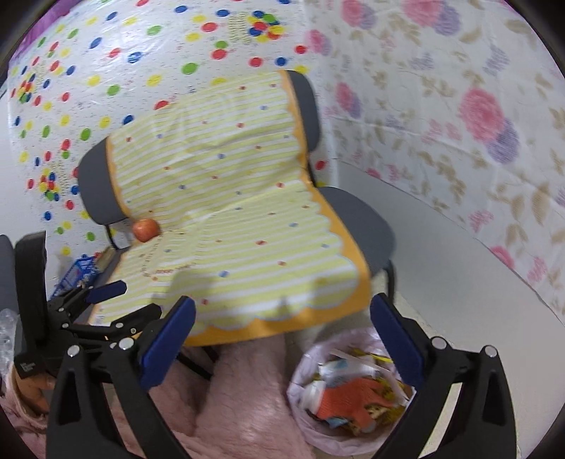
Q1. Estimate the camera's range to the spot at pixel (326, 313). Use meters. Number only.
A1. 0.301

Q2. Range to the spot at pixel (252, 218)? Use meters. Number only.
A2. 0.505

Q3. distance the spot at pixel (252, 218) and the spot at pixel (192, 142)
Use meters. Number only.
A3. 0.263

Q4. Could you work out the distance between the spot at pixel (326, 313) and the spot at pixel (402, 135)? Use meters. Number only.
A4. 0.494

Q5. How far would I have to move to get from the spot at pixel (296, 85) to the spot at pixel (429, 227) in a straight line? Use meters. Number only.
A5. 0.531

